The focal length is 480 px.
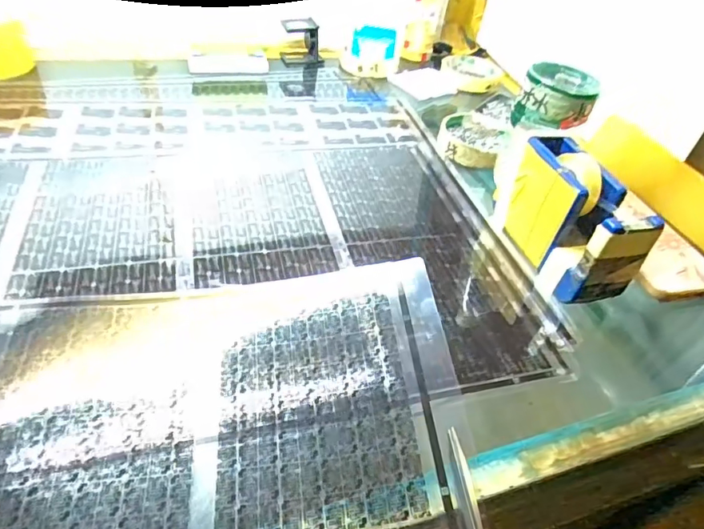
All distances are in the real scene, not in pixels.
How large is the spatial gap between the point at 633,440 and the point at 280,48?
0.642 m

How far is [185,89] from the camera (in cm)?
57.8

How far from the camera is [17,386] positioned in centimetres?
26.2

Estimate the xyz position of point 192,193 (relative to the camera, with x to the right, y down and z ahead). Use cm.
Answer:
(-13.7, -6.1, 41.7)

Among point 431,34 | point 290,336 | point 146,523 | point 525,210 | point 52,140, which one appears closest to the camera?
point 146,523

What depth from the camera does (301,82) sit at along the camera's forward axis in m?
0.626

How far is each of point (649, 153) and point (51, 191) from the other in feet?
1.896

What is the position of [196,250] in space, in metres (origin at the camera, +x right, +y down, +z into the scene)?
(-0.117, -0.010, 0.366)

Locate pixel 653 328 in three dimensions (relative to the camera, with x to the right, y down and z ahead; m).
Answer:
(0.412, 0.088, 0.659)

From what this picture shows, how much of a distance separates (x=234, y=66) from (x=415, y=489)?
0.567 metres

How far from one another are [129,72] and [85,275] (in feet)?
1.427

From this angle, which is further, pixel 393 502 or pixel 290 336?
pixel 290 336

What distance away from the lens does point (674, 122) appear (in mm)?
492

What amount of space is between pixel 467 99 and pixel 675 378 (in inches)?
17.37

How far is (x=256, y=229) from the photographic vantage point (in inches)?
15.41

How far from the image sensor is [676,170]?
48.9cm

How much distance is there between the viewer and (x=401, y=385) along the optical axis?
0.275 meters

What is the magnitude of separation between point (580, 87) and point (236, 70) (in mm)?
416

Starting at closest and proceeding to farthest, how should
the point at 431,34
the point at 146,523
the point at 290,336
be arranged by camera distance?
the point at 146,523
the point at 290,336
the point at 431,34

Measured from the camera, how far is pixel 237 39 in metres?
0.712

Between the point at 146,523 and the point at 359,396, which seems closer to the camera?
the point at 146,523

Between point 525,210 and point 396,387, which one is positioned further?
point 525,210

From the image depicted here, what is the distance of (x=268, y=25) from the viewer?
72.3 cm
